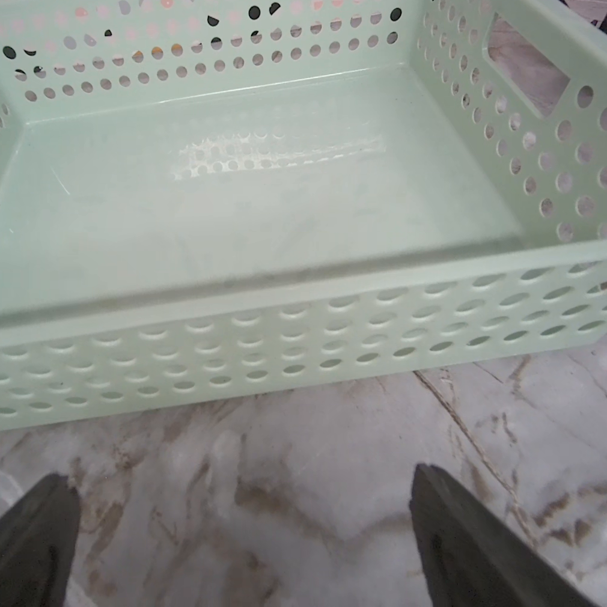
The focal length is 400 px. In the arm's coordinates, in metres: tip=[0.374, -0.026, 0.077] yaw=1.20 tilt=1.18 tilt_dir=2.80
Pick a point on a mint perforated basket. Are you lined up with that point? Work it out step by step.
Mint perforated basket: at (246, 187)
Spot straight below the gripper: (262, 533)
Error right in the picture ≈ -0.004 m
Error up in the picture ≈ 0.168 m
Picture right, in the arm's axes = (cos(yaw), sin(yaw)) = (cos(1.20), sin(1.20)) = (0.362, 0.932)
Picture up, in the arm's axes = (-sin(yaw), cos(yaw)) = (-0.932, 0.362)
Move = error right × picture right + error up × picture up = -0.004 × (0.362, 0.932) + 0.168 × (-0.932, 0.362) = (-0.158, 0.057) m
Target = tip + move = (0.374, -0.026) + (-0.158, 0.057) = (0.216, 0.031) m
Distance to move = √((-0.158)² + 0.057²) = 0.168 m
Lined up (within 0.02 m)? 0.168 ≥ 0.02, so no
